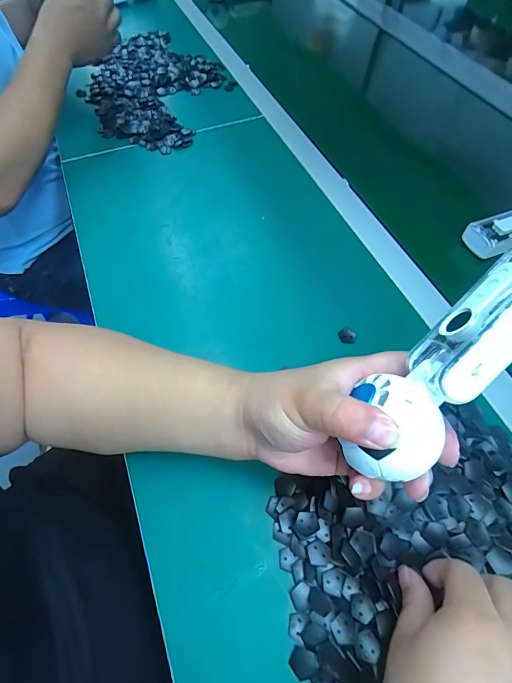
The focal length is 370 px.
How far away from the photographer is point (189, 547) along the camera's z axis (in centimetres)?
31.1

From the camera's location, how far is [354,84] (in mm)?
1459

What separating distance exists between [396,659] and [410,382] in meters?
0.170

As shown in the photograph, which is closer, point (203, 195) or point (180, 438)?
point (180, 438)

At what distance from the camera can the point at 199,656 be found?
277mm

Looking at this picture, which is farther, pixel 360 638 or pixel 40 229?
pixel 40 229

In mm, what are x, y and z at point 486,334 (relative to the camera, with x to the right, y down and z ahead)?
(126, -4, 210)

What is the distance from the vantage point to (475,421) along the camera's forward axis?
1.183ft

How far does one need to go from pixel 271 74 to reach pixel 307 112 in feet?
0.674

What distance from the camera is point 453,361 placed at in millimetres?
214

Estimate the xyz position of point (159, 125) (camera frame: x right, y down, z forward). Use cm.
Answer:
(-16.1, -35.6, 59.0)

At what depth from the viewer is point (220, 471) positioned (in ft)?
1.105

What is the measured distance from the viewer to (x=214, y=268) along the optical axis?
459mm

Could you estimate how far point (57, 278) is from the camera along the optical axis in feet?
2.319

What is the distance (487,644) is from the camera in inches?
8.50

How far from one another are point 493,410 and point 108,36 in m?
0.717

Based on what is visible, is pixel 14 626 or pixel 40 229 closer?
pixel 14 626

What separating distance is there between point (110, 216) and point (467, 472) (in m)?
0.535

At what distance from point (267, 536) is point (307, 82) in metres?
1.379

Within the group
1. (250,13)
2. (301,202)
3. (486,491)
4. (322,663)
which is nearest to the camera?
(322,663)

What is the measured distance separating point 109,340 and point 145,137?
41.7cm

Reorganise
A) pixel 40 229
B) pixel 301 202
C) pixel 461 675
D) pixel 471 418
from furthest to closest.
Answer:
pixel 40 229 → pixel 301 202 → pixel 471 418 → pixel 461 675

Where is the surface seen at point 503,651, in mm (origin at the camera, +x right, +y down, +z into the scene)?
(137, 172, 216)
